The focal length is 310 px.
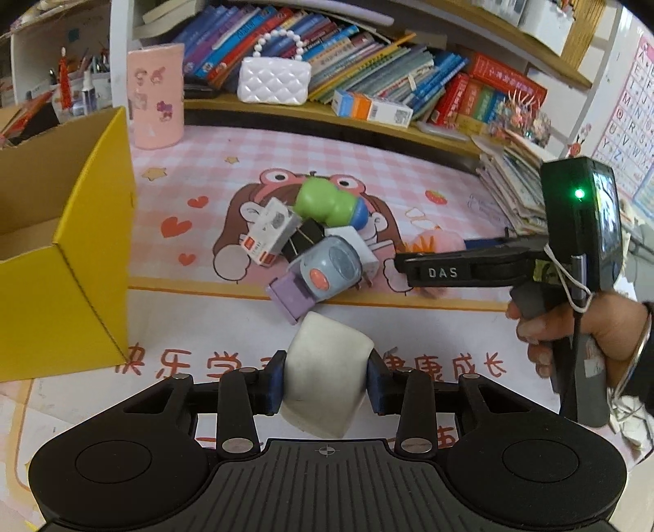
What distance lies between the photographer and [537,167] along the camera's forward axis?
377mm

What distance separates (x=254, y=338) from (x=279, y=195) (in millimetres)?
195

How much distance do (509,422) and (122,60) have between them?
654mm

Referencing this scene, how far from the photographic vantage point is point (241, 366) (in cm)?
20.6

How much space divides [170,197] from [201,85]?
31.2 cm

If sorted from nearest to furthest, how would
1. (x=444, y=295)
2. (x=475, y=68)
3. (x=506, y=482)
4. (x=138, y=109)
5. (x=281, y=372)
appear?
1. (x=506, y=482)
2. (x=281, y=372)
3. (x=444, y=295)
4. (x=138, y=109)
5. (x=475, y=68)

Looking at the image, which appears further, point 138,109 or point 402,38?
point 402,38

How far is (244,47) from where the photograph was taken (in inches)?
16.78

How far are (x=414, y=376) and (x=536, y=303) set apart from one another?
0.13m

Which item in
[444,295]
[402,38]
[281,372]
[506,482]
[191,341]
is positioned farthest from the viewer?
[402,38]

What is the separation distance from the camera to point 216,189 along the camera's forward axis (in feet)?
1.11

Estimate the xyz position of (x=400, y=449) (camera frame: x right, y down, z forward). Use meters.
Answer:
(0.016, 0.037, 0.060)

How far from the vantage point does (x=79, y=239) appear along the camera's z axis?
0.402 ft

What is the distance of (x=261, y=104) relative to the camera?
0.46m

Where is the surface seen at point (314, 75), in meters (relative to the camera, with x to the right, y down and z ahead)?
(-0.027, -0.389, 0.481)

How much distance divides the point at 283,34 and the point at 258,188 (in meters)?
0.32

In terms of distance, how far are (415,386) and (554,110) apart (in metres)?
0.78

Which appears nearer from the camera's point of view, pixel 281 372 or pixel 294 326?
pixel 281 372

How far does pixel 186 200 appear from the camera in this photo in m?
0.31

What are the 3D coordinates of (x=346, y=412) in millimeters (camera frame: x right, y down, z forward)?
(7, 54, 119)

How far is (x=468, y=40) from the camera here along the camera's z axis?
0.49 metres

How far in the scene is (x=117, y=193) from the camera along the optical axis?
0.673ft

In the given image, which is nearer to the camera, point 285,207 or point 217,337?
point 217,337
